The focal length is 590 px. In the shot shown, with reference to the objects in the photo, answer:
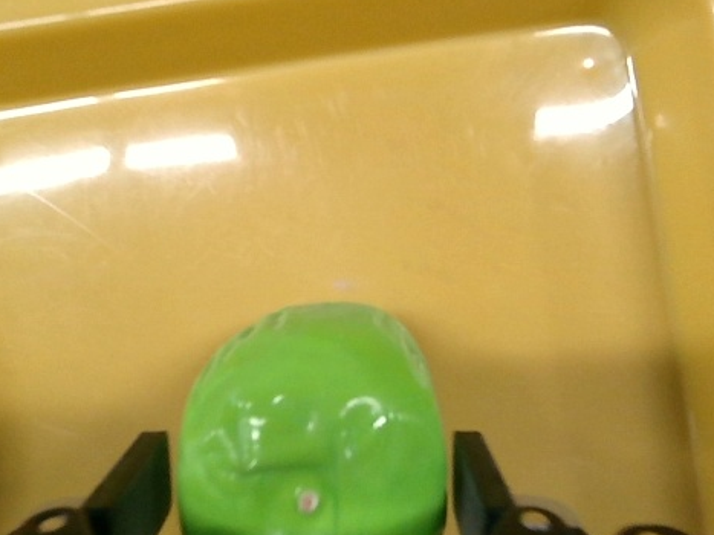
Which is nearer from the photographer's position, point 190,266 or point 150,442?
point 150,442

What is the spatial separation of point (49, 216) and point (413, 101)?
122 mm

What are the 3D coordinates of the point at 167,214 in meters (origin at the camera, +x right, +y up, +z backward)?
(-0.060, 0.017, -0.185)

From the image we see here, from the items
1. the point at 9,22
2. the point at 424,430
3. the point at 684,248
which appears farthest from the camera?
the point at 684,248

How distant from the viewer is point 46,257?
18.4cm

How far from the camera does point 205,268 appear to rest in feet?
0.609

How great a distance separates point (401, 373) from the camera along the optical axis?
0.447ft

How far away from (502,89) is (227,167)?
0.091 meters

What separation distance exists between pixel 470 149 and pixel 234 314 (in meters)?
0.091

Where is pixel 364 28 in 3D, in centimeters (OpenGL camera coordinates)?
(0.2, 7.5, -18.3)

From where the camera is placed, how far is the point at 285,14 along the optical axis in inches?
6.83

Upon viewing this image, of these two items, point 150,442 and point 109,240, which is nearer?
point 150,442

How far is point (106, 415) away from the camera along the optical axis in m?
0.184

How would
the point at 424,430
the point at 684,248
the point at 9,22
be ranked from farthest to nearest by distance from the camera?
the point at 684,248 > the point at 9,22 > the point at 424,430

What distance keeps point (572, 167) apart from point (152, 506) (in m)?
0.156

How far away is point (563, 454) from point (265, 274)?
11.0 centimetres

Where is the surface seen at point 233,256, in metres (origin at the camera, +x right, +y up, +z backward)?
(-0.039, 0.004, -0.186)

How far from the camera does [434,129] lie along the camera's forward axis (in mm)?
189

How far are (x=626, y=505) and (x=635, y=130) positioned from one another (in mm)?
119

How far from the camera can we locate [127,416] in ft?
0.604

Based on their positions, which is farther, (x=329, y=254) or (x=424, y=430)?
(x=329, y=254)

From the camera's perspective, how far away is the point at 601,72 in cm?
19.0

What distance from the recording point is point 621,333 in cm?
18.9
